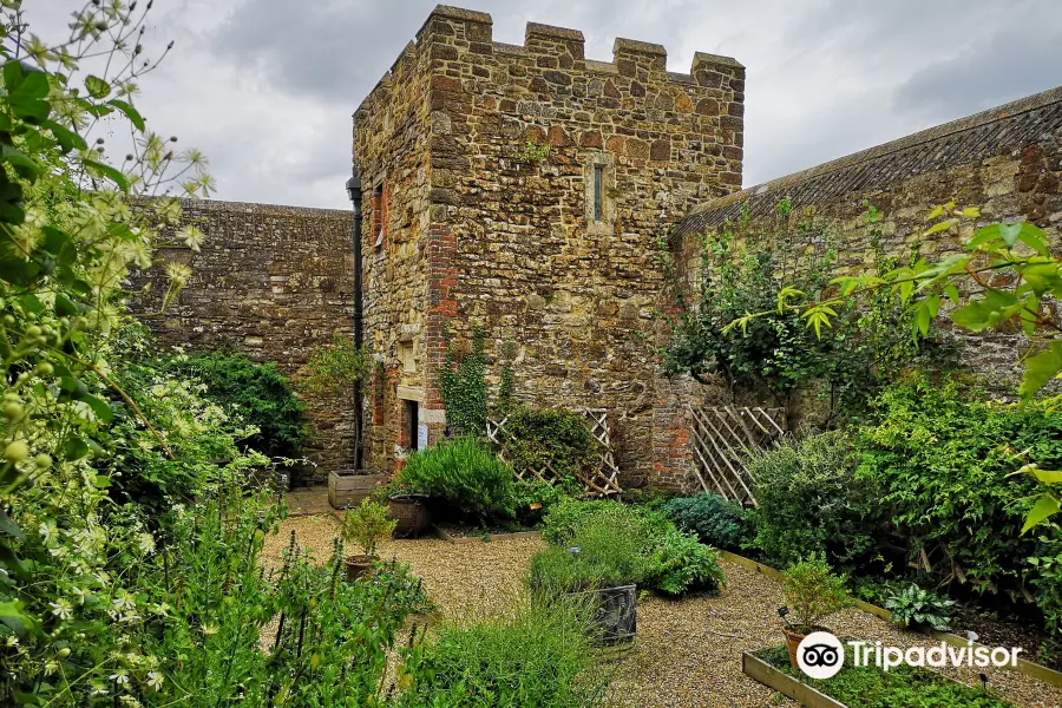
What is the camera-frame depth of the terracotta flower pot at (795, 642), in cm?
441.0
